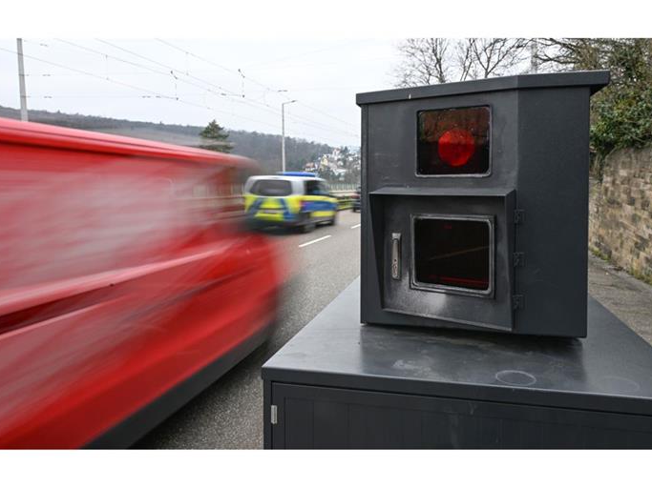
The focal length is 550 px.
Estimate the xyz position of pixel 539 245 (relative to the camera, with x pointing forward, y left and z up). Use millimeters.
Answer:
(1911, -742, -5)

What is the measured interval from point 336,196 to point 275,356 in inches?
709

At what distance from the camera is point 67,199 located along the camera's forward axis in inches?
97.0

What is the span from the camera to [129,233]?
9.45 ft

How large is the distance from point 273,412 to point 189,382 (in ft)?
5.69

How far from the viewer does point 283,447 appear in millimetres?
1918

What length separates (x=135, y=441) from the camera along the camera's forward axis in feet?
9.70

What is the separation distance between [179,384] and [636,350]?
2.48 metres

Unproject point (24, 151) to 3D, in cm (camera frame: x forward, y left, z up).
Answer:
(228, 124, 38)

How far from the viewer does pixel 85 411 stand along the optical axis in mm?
2583

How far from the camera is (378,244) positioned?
215 cm

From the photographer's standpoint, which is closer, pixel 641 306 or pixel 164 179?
pixel 164 179

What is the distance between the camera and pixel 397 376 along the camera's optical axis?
180 centimetres

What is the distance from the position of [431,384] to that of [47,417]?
1.67 metres

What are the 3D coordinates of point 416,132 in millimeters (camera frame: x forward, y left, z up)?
(2074, -341, 422)

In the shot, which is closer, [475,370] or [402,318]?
[475,370]

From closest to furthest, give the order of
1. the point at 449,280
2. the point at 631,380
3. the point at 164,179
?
the point at 631,380 < the point at 449,280 < the point at 164,179

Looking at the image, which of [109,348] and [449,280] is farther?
[109,348]

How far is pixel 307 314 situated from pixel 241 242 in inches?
105

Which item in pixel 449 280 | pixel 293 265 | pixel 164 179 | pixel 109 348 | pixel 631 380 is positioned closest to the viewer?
pixel 631 380

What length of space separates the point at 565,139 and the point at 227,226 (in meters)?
2.66

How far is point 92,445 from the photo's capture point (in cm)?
263

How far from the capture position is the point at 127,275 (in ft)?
9.23
